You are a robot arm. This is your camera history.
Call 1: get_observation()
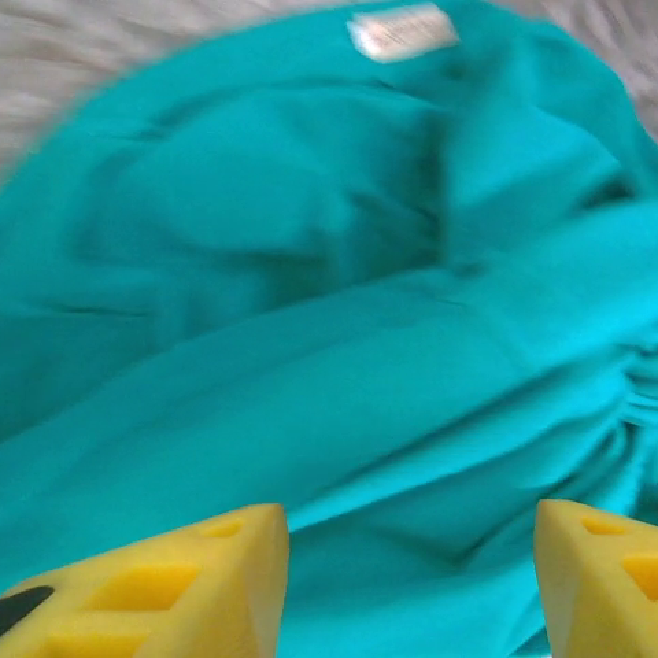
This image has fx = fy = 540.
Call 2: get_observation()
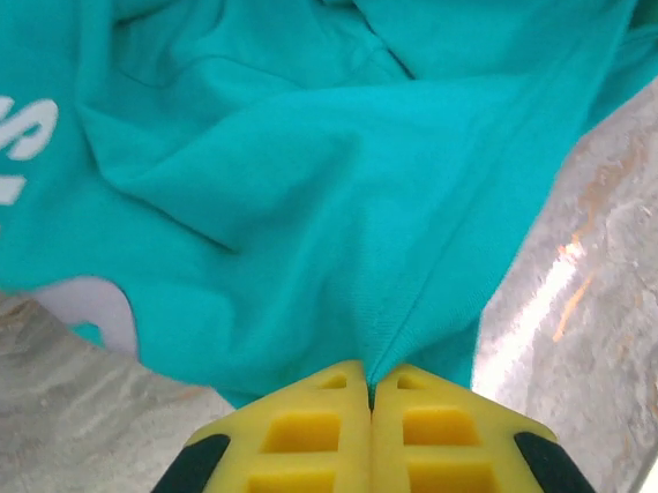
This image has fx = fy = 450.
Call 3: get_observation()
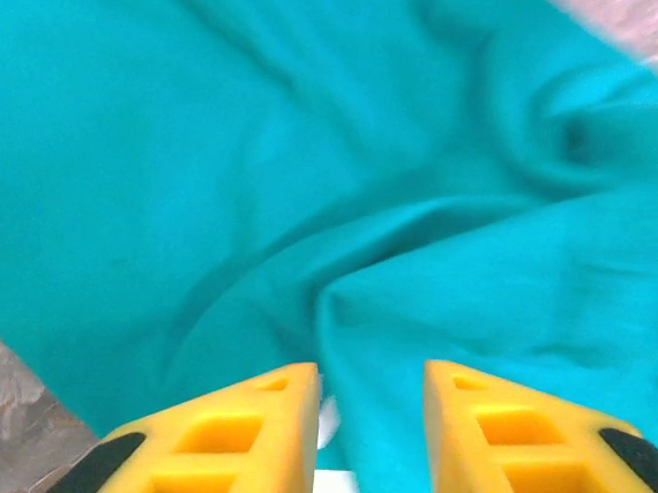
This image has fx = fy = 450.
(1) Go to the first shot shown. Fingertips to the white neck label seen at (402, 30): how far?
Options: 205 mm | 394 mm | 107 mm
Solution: 205 mm
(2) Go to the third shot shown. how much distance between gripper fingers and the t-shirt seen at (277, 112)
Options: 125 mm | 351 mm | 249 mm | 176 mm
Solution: 176 mm
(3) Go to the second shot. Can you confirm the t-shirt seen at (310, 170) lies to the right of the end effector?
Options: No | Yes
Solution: No
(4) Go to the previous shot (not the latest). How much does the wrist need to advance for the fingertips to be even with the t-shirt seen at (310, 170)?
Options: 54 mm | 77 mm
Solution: 77 mm
